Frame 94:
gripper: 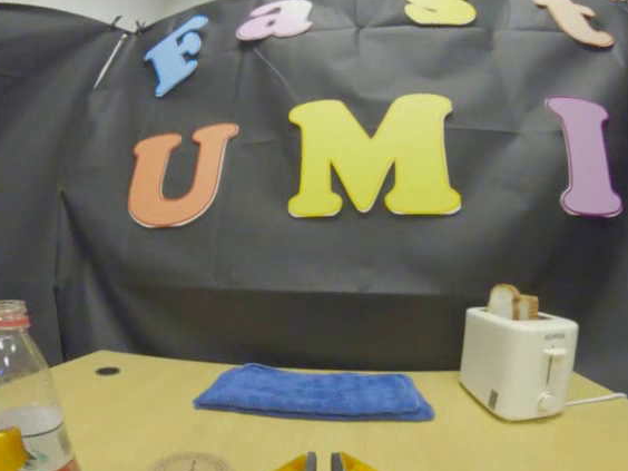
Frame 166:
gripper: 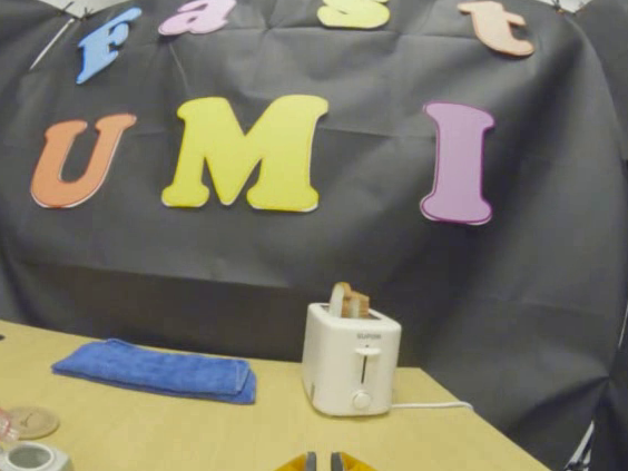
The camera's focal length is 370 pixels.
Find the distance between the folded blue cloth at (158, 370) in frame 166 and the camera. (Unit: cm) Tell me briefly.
The camera is 55.1 centimetres from the folded blue cloth at (158, 370) in frame 166.
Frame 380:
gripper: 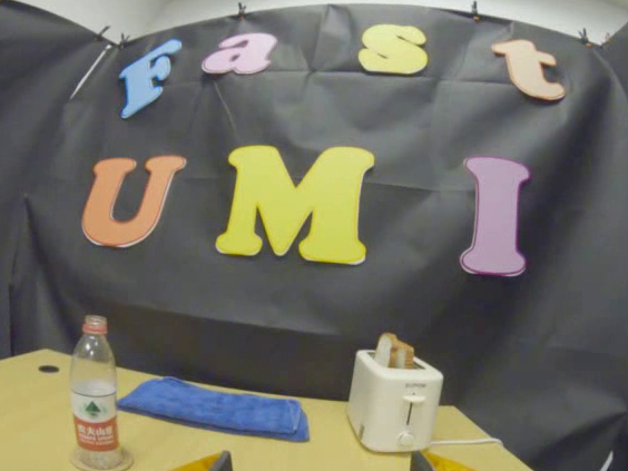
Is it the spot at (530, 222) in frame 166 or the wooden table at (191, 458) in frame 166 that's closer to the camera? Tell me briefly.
The wooden table at (191, 458) in frame 166, it seems.
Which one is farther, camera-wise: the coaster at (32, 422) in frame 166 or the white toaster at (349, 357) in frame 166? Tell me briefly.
It's the white toaster.
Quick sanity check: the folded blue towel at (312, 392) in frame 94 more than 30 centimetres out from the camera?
Yes.
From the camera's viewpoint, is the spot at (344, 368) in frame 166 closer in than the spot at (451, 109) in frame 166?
Yes.
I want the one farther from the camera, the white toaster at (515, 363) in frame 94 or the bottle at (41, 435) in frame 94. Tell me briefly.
The white toaster lies farther out.
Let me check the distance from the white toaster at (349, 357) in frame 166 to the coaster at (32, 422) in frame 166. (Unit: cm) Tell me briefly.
Approximately 45.8 centimetres.
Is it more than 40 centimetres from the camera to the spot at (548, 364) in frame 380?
Yes.
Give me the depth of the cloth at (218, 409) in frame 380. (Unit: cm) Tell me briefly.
Depth: 58.2 centimetres.
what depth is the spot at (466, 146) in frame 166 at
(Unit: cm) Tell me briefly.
Close to 71.7 centimetres.
